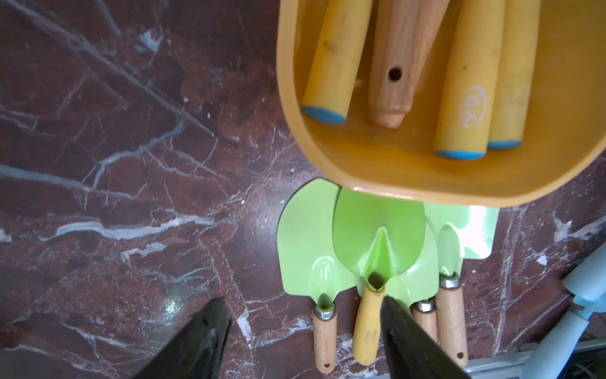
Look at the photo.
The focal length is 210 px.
Depth to the yellow handle seen at (366, 327), please. [inches]
7.8
Give me the depth of the green blades seen at (308, 236). [inches]
6.8
closer one? point (169, 117) / point (124, 242)
point (169, 117)
Say the depth of point (504, 92). [inches]
4.7
